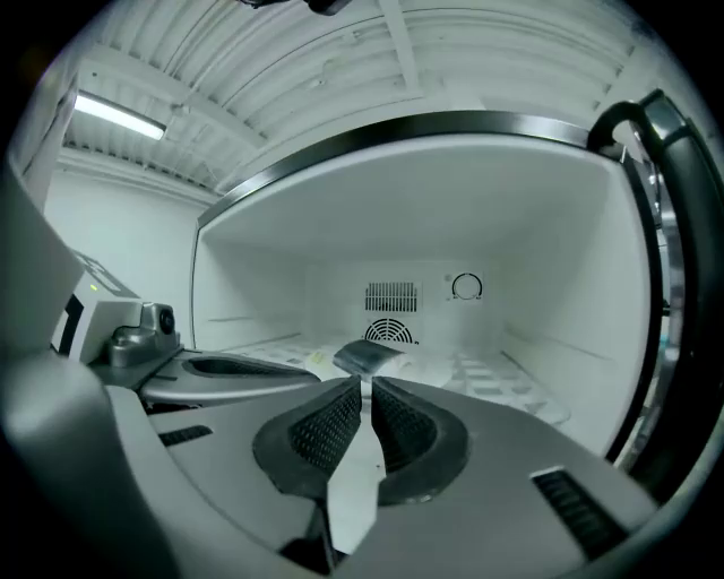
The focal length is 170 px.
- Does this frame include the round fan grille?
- Yes
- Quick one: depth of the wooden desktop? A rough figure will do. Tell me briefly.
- The camera can't see the wooden desktop from here.
